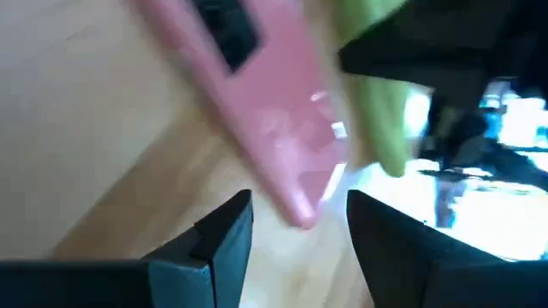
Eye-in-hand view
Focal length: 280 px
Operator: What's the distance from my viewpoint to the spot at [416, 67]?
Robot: Somewhere near 15.8 centimetres.
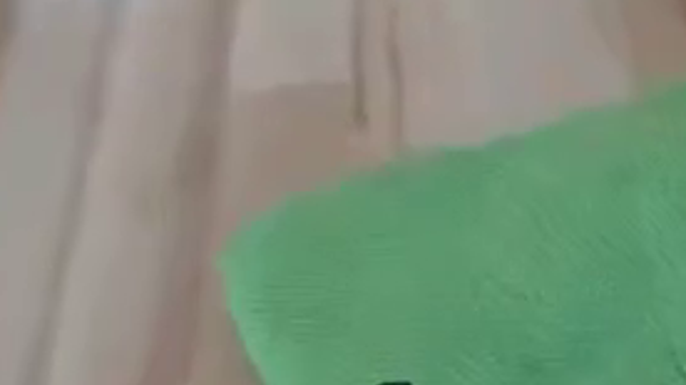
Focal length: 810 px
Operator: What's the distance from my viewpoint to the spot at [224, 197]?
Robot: Somewhere near 26.3 centimetres.
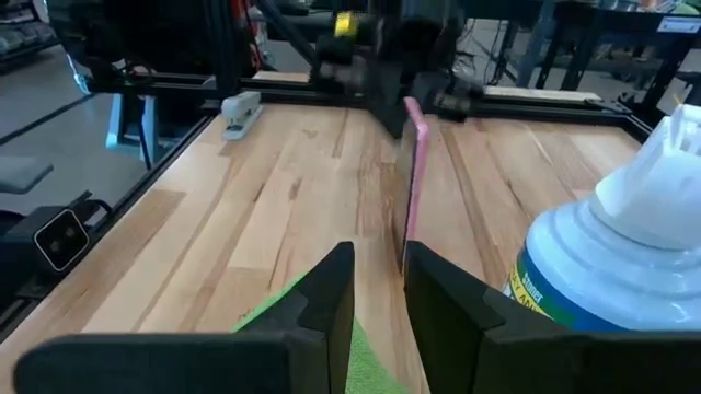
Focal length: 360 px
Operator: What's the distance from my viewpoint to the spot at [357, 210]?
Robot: Somewhere near 41.3 centimetres.
